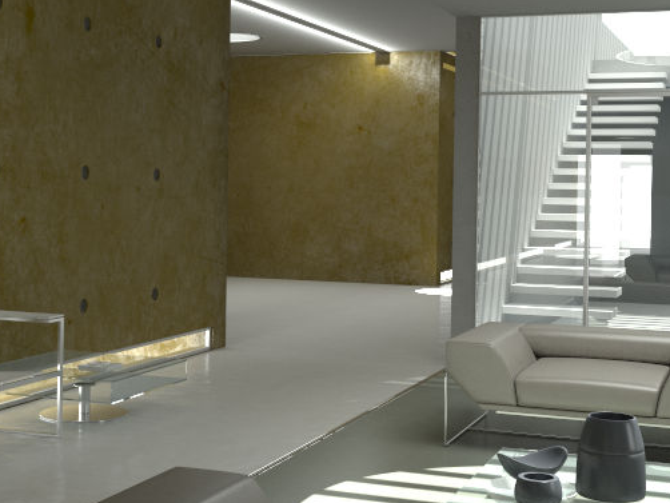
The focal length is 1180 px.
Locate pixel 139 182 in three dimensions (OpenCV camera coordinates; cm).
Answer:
(-143, -51, 861)

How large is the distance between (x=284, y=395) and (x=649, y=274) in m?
2.83

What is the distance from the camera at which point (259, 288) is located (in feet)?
51.7

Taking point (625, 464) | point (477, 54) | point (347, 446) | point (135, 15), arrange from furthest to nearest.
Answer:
point (477, 54), point (135, 15), point (347, 446), point (625, 464)

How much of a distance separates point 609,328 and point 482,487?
2.46m

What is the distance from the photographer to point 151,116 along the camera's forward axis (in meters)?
8.74

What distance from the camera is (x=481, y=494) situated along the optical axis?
4.66 metres

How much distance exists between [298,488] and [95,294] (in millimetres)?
3128

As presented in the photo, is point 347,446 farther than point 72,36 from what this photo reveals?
No

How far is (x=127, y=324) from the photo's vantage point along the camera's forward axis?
28.0ft

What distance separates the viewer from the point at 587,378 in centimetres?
616

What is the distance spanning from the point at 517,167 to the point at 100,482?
457 cm

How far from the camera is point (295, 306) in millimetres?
13595

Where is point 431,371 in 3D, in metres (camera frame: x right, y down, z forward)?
(0.73, 0.90, 8.99)

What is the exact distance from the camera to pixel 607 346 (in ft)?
22.3

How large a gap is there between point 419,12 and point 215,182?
4.17m

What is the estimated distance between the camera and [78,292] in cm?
790

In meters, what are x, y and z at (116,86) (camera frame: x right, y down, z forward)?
(-1.54, -1.17, 8.25)

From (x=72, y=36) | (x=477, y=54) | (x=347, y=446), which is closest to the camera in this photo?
(x=347, y=446)

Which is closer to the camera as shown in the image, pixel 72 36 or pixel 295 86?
pixel 72 36

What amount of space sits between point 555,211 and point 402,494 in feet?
13.1

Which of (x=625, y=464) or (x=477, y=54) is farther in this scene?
(x=477, y=54)

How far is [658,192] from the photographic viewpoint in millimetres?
8585
